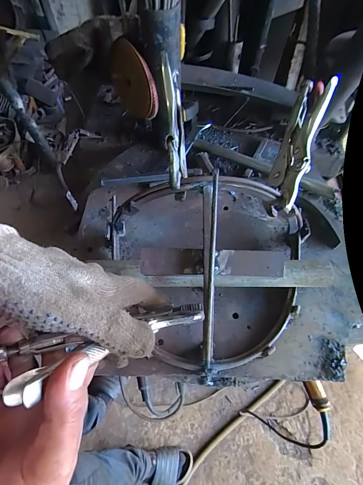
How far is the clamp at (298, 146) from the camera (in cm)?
34.2
